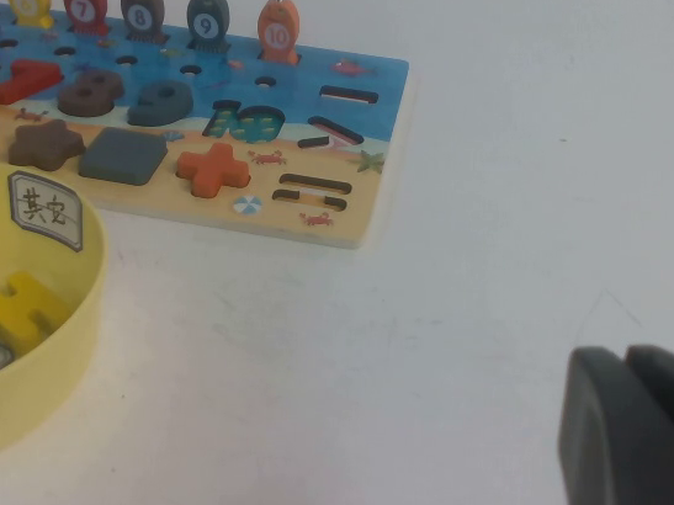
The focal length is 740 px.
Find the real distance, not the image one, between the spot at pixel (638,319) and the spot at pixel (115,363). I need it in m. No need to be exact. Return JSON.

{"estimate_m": 0.21}

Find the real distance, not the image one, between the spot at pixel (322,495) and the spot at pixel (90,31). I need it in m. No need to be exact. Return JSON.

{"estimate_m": 0.34}

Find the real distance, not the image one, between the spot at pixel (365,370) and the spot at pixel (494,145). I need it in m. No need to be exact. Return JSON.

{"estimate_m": 0.17}

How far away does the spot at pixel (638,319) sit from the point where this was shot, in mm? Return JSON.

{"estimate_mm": 307}

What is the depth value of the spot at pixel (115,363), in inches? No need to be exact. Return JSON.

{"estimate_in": 11}

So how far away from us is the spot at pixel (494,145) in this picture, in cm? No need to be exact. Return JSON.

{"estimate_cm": 40}

